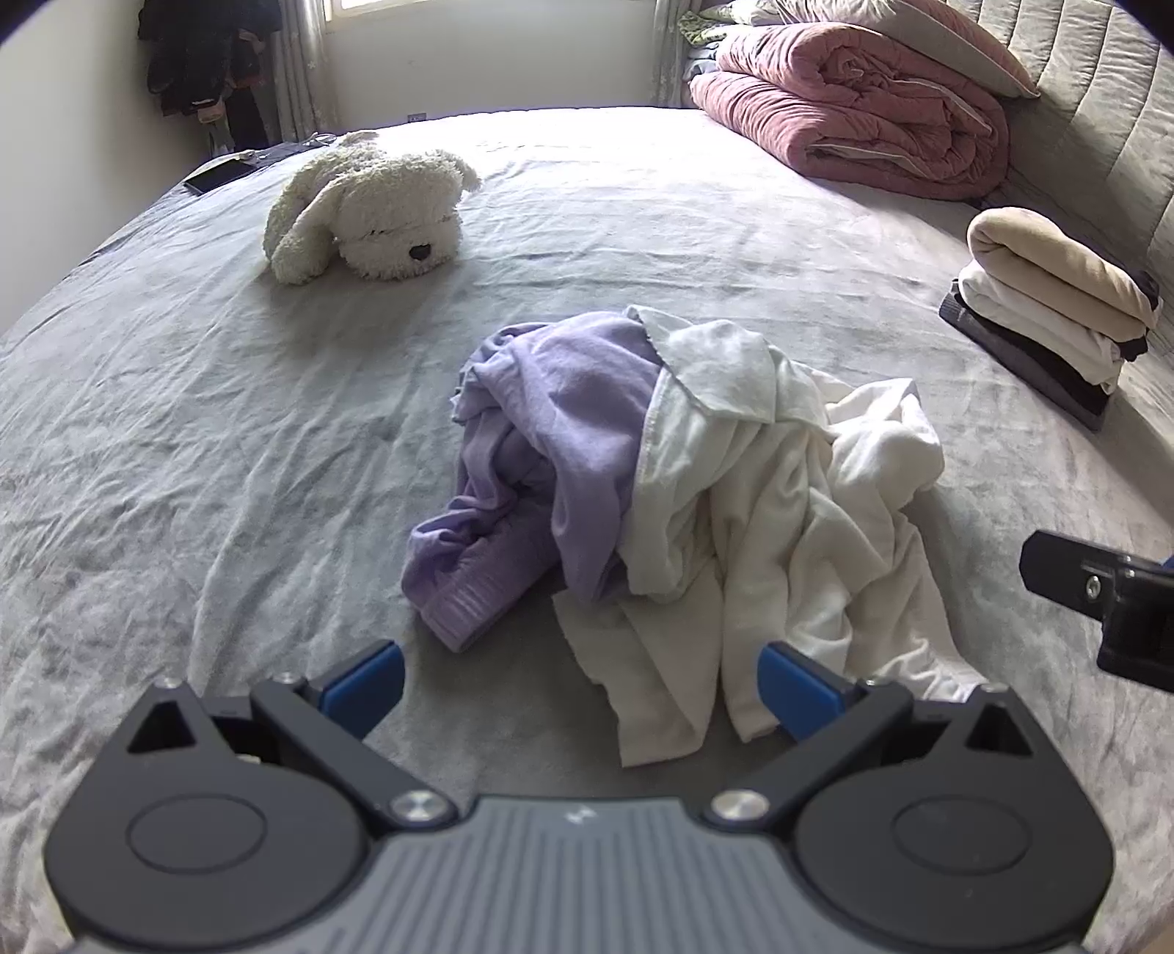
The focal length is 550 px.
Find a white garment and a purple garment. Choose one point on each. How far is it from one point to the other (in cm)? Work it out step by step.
White garment: pixel (764, 525), depth ≈ 22.0 cm
Purple garment: pixel (552, 402), depth ≈ 21.0 cm
Difference in the image plane ≈ 10.0 cm
Depth difference = 22.0 - 21.0 = 1.0 cm
Straight-line distance = √(difference in the image plane² + depth difference²) = √(10.0² + 1.0²) = 10.0 cm
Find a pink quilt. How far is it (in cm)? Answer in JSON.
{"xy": [837, 100], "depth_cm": 67.0}
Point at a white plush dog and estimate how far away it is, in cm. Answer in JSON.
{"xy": [376, 207], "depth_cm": 41.0}
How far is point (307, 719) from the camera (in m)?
0.078
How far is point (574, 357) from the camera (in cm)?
21.9
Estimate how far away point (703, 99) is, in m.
1.027
